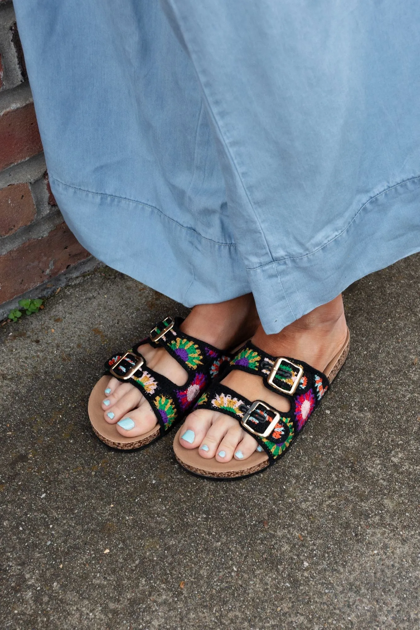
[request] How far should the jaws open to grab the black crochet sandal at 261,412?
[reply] 103 millimetres
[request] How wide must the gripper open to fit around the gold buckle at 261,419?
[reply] 36 millimetres
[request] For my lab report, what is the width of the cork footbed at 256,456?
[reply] 94 millimetres
